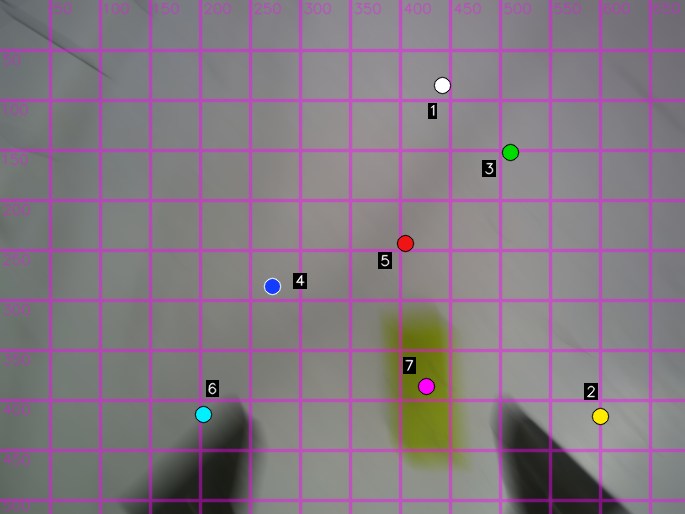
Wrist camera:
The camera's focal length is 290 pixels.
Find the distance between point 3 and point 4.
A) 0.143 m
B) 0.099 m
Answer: A
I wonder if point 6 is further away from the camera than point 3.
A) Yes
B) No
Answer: A
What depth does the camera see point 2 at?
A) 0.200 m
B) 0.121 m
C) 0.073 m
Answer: B
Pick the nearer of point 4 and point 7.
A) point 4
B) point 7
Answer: B
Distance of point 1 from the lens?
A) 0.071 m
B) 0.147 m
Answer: B
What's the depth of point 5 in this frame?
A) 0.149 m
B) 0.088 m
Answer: A
